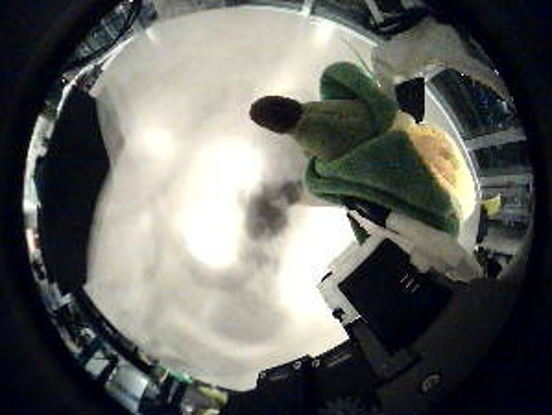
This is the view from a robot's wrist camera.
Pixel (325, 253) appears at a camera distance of 0.153 m.
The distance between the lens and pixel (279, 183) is 0.145 m.
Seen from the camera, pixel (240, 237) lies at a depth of 0.145 m.
